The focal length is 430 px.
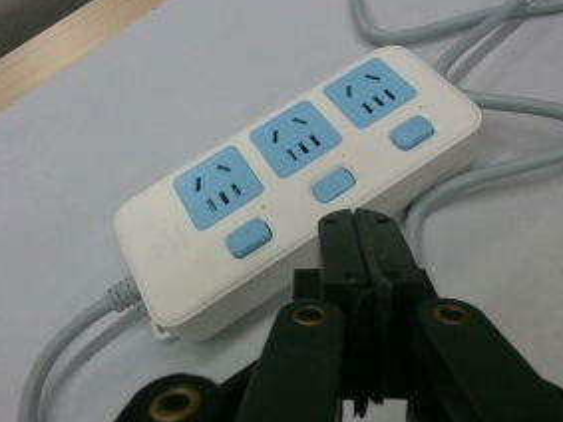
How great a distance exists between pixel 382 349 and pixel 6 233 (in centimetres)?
25.0

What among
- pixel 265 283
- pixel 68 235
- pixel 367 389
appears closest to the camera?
pixel 367 389

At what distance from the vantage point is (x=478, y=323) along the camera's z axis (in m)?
0.069

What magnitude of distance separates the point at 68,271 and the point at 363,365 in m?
0.199

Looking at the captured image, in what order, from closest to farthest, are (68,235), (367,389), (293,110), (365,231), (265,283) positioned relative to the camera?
(367,389) → (365,231) → (265,283) → (293,110) → (68,235)

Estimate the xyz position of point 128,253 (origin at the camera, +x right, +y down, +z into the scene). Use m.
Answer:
(-0.066, 0.019, 0.195)

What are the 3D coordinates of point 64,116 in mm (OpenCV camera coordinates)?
(-142, -62, 297)

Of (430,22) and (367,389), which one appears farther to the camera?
(430,22)

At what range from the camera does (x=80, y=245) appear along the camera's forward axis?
241mm

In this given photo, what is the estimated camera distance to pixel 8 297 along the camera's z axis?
0.776 ft

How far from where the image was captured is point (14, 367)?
0.216 metres

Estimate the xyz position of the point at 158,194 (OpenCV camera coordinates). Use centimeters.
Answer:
(-5.7, -0.8, 20.7)

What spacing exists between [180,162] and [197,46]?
0.096 m

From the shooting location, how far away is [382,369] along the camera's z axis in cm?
8.0

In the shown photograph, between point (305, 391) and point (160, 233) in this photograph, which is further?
point (160, 233)

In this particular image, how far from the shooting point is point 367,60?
8.66 inches

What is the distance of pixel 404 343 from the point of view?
0.262 feet

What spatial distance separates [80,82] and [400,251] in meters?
0.290

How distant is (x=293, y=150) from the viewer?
19.9 cm

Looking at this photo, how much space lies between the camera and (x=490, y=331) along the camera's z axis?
0.067 metres

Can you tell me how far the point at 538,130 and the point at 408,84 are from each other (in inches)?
2.80

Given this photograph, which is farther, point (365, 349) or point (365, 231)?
point (365, 231)

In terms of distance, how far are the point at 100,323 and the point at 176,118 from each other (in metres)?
0.126
